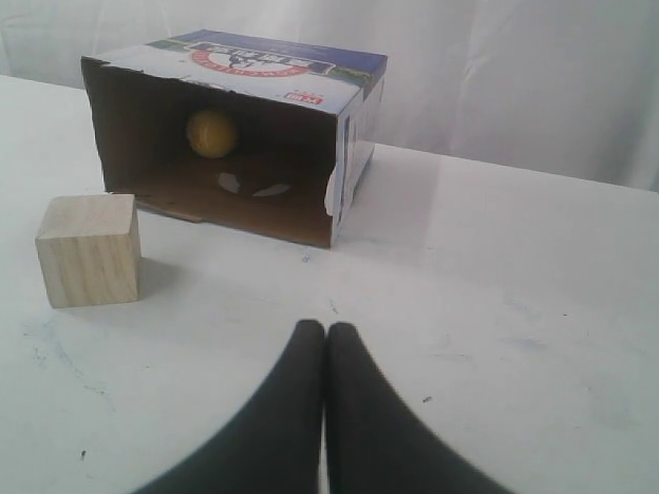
The spot at [546, 455] appears at a camera distance of 32.2 centimeters.
The spot at [18, 111] appears at a camera distance of 71.3 centimeters.
The spot at [72, 15] appears at a camera distance of 86.3 centimeters.
The spot at [81, 159] appears at a camera distance of 60.3 centimeters.
